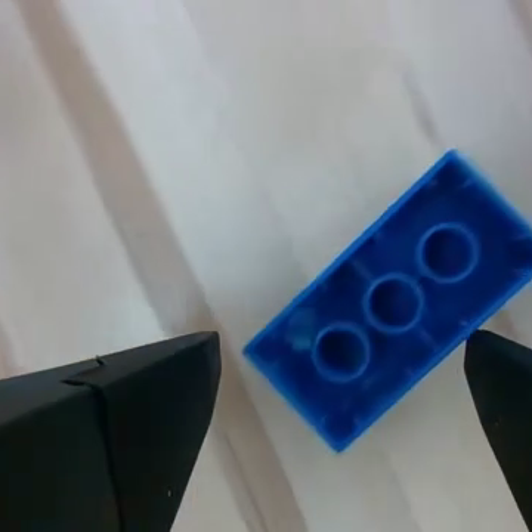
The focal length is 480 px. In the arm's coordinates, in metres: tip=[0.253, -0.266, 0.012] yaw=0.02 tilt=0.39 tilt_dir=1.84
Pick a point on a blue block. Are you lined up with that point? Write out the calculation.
Blue block: at (401, 300)
Where the gripper would land: (341, 353)
Offset right in the image: about 0.013 m
Offset up in the image: about 0.012 m
Image right, in the arm's axes = (cos(yaw), sin(yaw)) = (cos(0.02), sin(0.02)) = (1.000, 0.020)
Image up, in the arm's axes = (-sin(yaw), cos(yaw)) = (-0.020, 1.000)
Move = offset right * image right + offset up * image up = 0.013 * (1.000, 0.020) + 0.012 * (-0.020, 1.000) = (0.013, 0.012) m
Target = tip + move = (0.253, -0.266) + (0.013, 0.012) = (0.266, -0.254) m
Distance to move = sqrt(0.013^2 + 0.012^2) = 0.018 m
Lined up (within 0.02 m)? 0.018 < 0.02, so yes
